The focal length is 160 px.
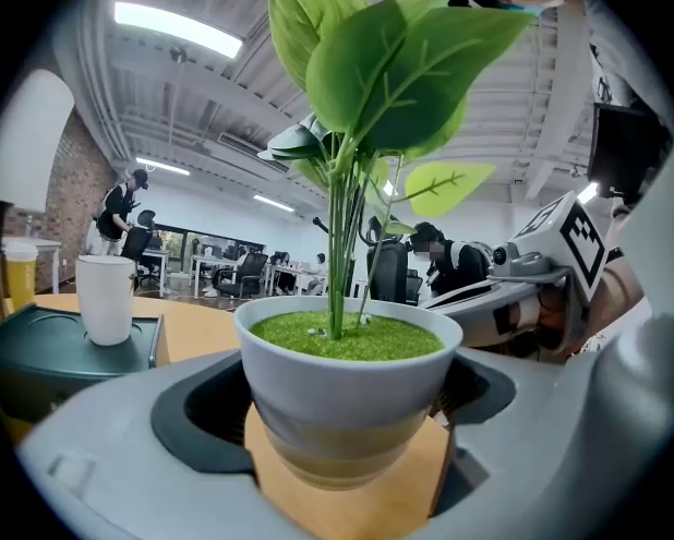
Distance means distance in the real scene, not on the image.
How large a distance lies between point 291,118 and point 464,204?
3.485 m

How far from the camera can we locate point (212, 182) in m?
3.850

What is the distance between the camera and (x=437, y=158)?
212.4 cm

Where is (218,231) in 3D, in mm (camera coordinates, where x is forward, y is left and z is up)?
(4459, 3627, 1155)

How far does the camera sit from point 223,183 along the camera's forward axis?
4032mm

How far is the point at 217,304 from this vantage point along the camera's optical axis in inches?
100.16

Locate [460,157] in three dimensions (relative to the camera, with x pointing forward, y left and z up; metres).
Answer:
(2.006, -2.003, 1.834)

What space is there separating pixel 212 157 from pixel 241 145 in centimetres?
87.2

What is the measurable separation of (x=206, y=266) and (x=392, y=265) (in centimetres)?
489.8

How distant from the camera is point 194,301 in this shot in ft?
7.773

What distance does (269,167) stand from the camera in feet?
9.164

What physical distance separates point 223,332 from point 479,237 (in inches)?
151.56

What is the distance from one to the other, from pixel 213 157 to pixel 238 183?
6.398 ft

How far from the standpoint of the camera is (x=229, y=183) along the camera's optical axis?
13.604 feet

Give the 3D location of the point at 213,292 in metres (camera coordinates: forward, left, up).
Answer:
(2.886, 2.455, -0.460)

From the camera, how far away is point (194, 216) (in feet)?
12.645

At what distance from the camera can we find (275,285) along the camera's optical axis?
13.535 ft
